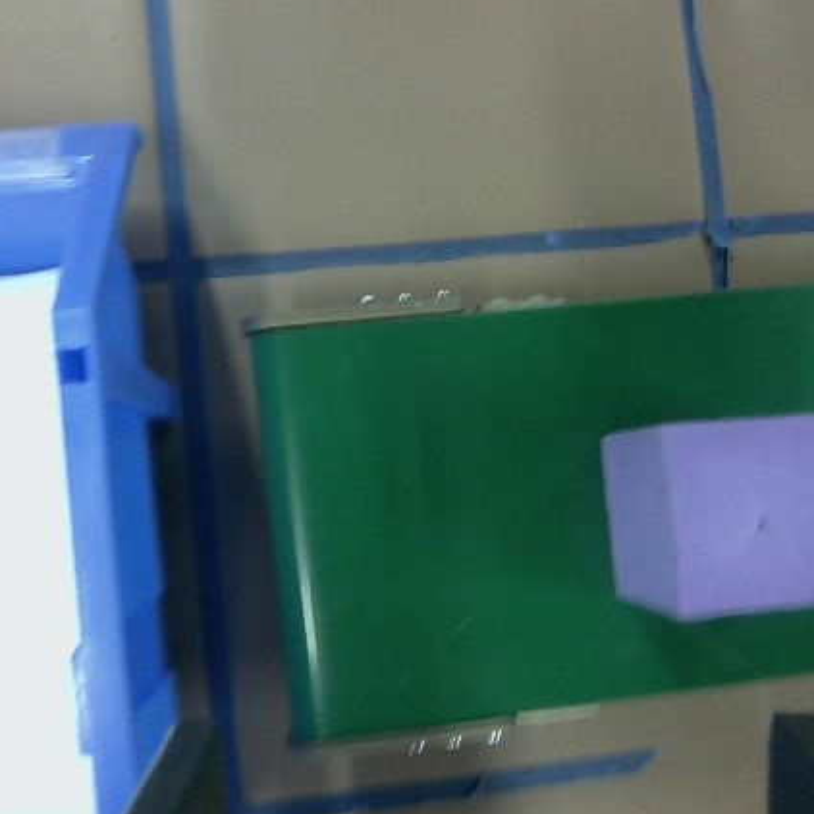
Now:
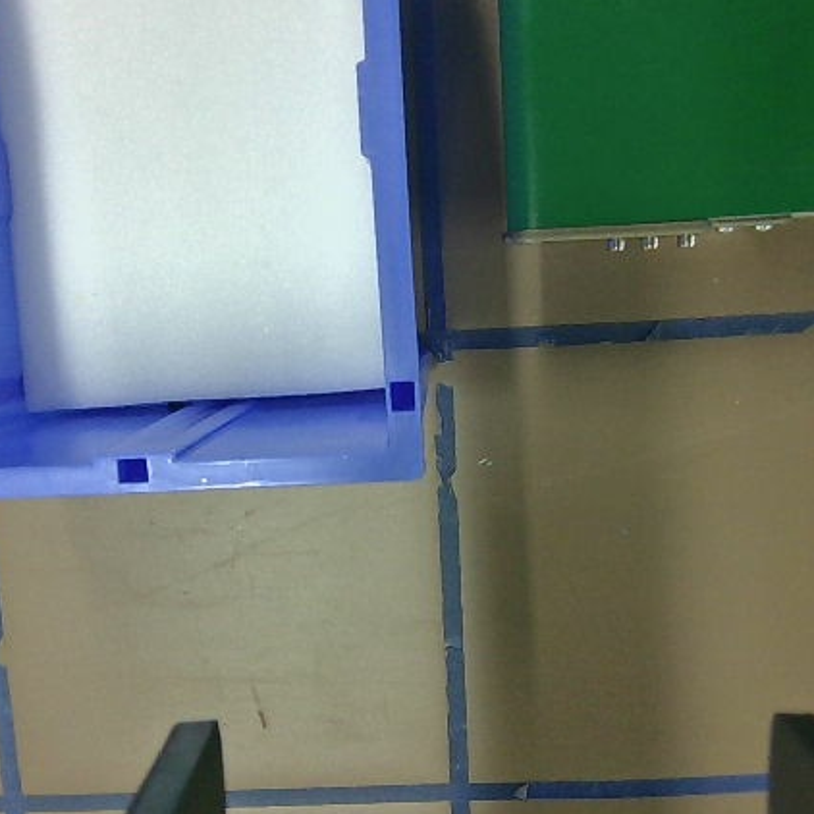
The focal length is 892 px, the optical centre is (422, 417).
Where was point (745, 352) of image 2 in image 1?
[580, 798]
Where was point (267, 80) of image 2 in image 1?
[17, 559]
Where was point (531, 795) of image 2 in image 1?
out of view
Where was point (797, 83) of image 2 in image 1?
[591, 564]
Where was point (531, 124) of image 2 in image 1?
[310, 623]
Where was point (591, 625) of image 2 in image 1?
out of view
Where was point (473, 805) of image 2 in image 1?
out of view
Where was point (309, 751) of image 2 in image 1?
out of view
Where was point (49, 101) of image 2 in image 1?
out of view
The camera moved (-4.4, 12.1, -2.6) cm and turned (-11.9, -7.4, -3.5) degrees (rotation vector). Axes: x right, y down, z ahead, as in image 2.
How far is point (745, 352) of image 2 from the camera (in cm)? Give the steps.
In image 1: (580, 798)
Lens distortion: small
Without the rotation = (580, 798) rotated by (11.9, 7.4, 3.5) degrees = (671, 613)
Shift in y = 613 − 352 = 261 px
Pixels from centre = 613 − 417 = 196 px
Depth = (focal length × move down − pixels from centre × move ahead) / shift = (892 × 12.1 − 196 × (-2.6)) / 261 = (10793.2 − (-509.6)) / 261 = 11302.8 / 261 = 43.3 cm
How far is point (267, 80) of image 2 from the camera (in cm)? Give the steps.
In image 1: (17, 559)
Lens distortion: small
Without the rotation = (17, 559) rotated by (11.9, 7.4, 3.5) degrees = (150, 350)
Shift in y = 350 − 80 = 270 px
Pixels from centre = 350 − 417 = -67 px
Depth = (focal length × move down − pixels from centre × move ahead) / shift = (892 × 12.1 − (-67) × (-2.6)) / 270 = (10793.2 − 174.2) / 270 = 10619 / 270 = 39.3 cm
